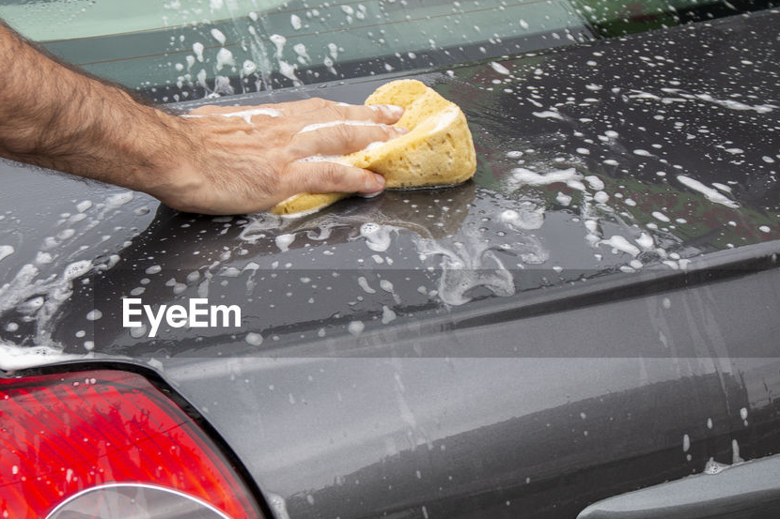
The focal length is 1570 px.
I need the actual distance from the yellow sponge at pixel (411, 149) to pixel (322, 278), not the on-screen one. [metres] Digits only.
0.148
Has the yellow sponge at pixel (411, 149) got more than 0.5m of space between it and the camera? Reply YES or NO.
YES
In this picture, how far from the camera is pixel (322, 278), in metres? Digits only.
0.895
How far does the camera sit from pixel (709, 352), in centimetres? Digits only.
89.5
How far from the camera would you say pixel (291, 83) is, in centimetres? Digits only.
112.1
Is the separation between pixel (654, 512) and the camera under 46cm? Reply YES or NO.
NO
